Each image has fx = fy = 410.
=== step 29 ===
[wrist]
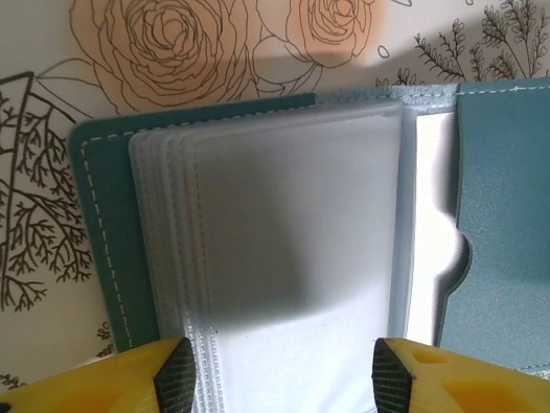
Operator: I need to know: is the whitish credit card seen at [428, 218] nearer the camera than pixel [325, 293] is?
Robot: no
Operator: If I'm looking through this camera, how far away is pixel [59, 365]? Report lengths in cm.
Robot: 9.3 cm
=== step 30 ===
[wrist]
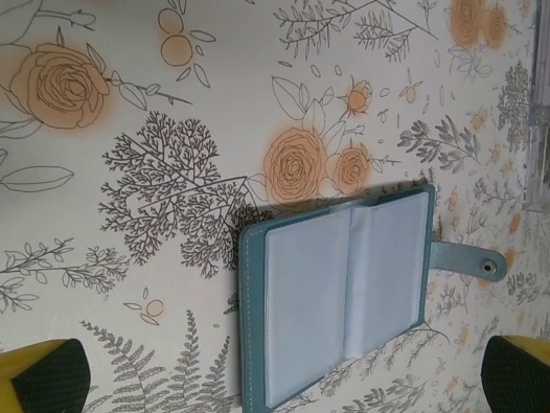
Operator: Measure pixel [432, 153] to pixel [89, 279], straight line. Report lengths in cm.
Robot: 22.3 cm
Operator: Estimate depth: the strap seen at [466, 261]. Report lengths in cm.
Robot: 28.0 cm
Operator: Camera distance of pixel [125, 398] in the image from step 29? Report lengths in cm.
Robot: 6.4 cm
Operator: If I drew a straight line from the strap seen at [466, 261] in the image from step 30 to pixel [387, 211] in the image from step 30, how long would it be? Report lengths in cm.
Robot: 8.6 cm
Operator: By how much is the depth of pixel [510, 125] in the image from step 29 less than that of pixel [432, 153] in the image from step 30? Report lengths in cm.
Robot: 15.6 cm
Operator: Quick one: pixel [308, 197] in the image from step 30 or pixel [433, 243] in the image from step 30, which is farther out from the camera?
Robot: pixel [433, 243] in the image from step 30
